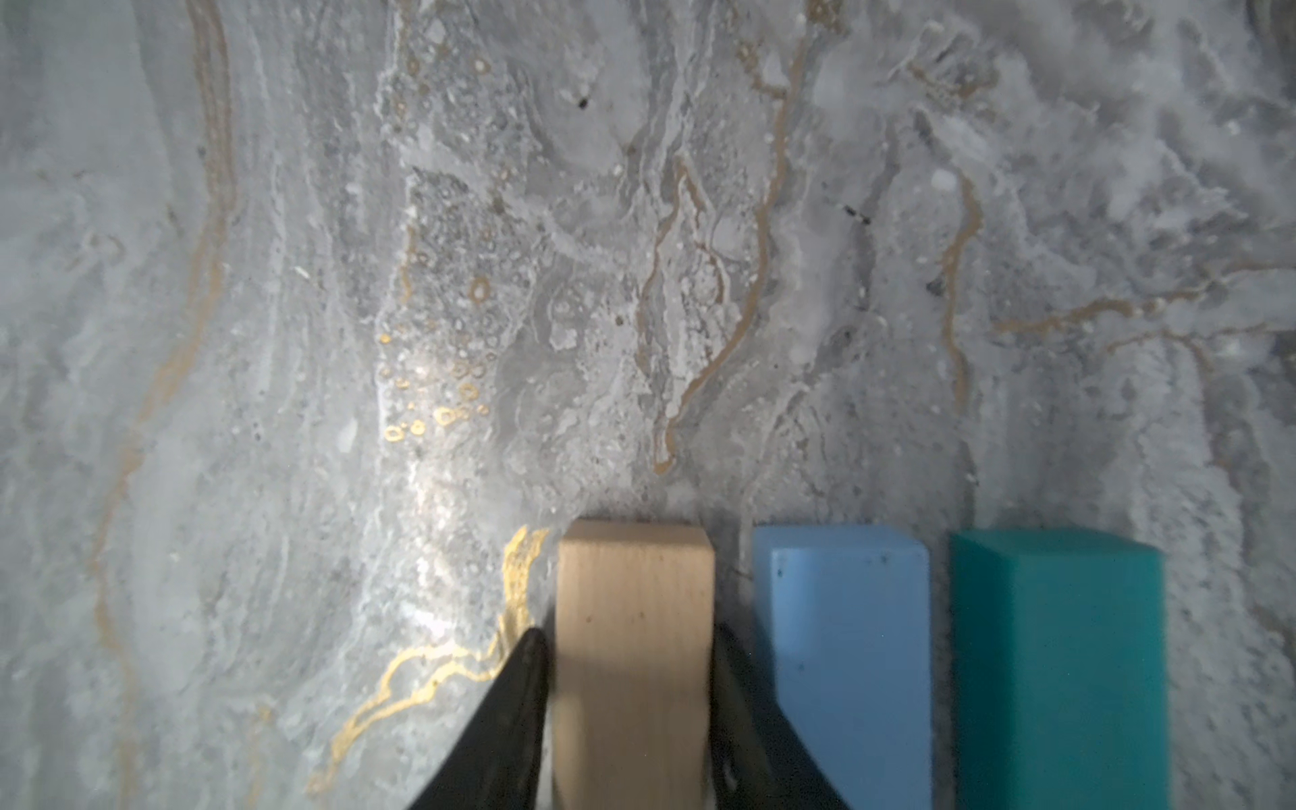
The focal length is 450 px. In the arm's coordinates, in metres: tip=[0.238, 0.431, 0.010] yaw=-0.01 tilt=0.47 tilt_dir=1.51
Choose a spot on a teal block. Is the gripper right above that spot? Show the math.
Teal block: at (1051, 645)
Spot straight below the gripper: (631, 654)
Gap right in the picture ≈ 0.075 m
Gap up in the picture ≈ 0.009 m
Picture right, in the arm's axes = (cos(yaw), sin(yaw)) = (cos(-0.01), sin(-0.01)) = (1.000, -0.010)
Picture up, in the arm's axes = (-sin(yaw), cos(yaw)) = (0.010, 1.000)
Move = gap right · picture right + gap up · picture up = 0.075 · (1.000, -0.010) + 0.009 · (0.010, 1.000) = (0.075, 0.008) m
New position = tip + move = (0.238, 0.431) + (0.075, 0.008) = (0.313, 0.439) m
Distance to move = √(0.075² + 0.008²) = 0.075 m
Lined up (within 0.02 m)? 0.075 ≥ 0.02, so no
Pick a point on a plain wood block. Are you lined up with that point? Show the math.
Plain wood block: at (635, 582)
Spot straight below the gripper: (631, 654)
Gap right in the picture ≈ 0.001 m
Gap up in the picture ≈ 0.020 m
Picture right, in the arm's axes = (cos(yaw), sin(yaw)) = (cos(-0.01), sin(-0.01)) = (1.000, -0.010)
Picture up, in the arm's axes = (-sin(yaw), cos(yaw)) = (0.010, 1.000)
Move = gap right · picture right + gap up · picture up = 0.001 · (1.000, -0.010) + 0.020 · (0.010, 1.000) = (0.001, 0.020) m
New position = tip + move = (0.238, 0.431) + (0.001, 0.020) = (0.239, 0.451) m
Distance to move = √(0.001² + 0.020²) = 0.02002 m
Lined up (within 0.02 m)? 0.02002 ≥ 0.02, so no
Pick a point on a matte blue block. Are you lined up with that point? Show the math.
Matte blue block: at (841, 632)
Spot straight below the gripper: (631, 654)
Gap right in the picture ≈ 0.038 m
Gap up in the picture ≈ 0.010 m
Picture right, in the arm's axes = (cos(yaw), sin(yaw)) = (cos(-0.01), sin(-0.01)) = (1.000, -0.010)
Picture up, in the arm's axes = (-sin(yaw), cos(yaw)) = (0.010, 1.000)
Move = gap right · picture right + gap up · picture up = 0.038 · (1.000, -0.010) + 0.010 · (0.010, 1.000) = (0.038, 0.010) m
New position = tip + move = (0.238, 0.431) + (0.038, 0.010) = (0.276, 0.441) m
Distance to move = √(0.038² + 0.010²) = 0.039 m
Lined up (within 0.02 m)? 0.039 ≥ 0.02, so no
